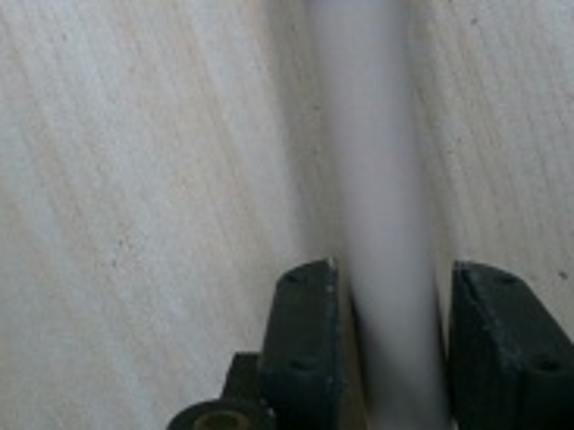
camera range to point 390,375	8.9 cm
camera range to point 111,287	11.9 cm
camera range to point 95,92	11.8 cm
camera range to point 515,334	7.7 cm
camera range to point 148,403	11.9 cm
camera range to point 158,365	11.9 cm
